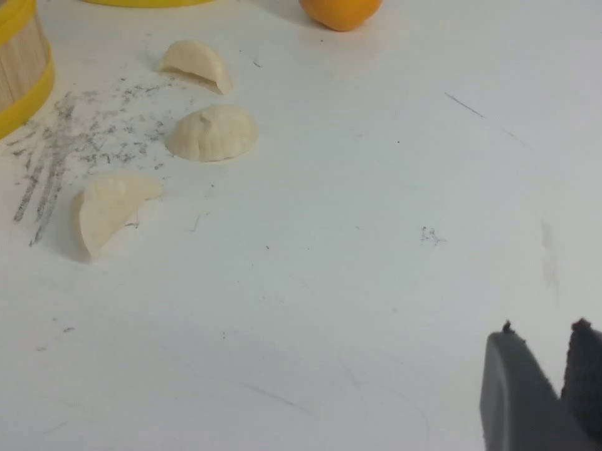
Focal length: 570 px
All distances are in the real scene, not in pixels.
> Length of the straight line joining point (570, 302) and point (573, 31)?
about 350 mm
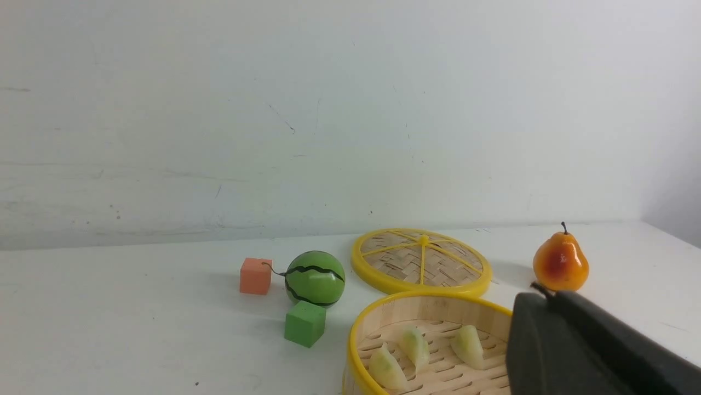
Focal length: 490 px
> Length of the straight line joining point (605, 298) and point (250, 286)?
about 538 mm
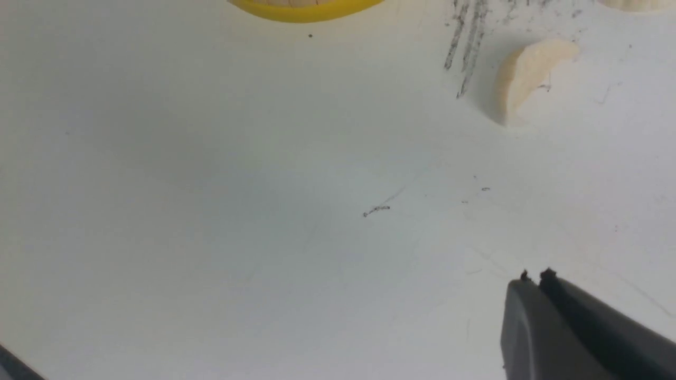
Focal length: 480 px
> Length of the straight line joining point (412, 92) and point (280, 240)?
about 126 mm
